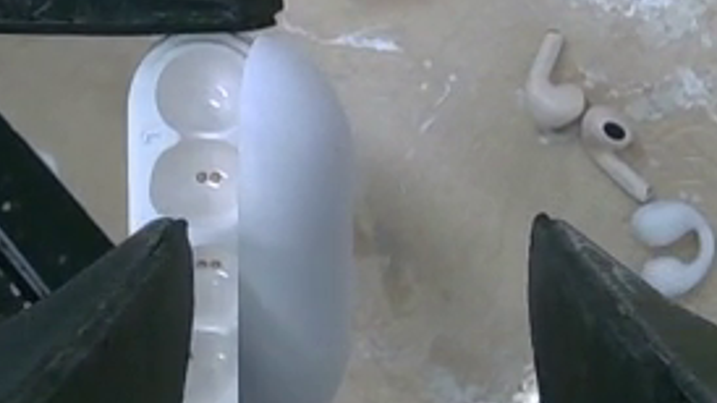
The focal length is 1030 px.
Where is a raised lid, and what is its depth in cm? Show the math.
Position in the image: (294, 231)
Endpoints: (239, 248), (351, 248)
Size in the image = 351 - 239 = 112 px
Real size ~ 1.8 cm
Depth = focal length * real size / size in the image = 1030 * 1.8 / 112 = 16.6 cm
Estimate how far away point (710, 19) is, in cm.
31.4
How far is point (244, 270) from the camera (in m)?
0.16
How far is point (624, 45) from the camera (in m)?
0.32
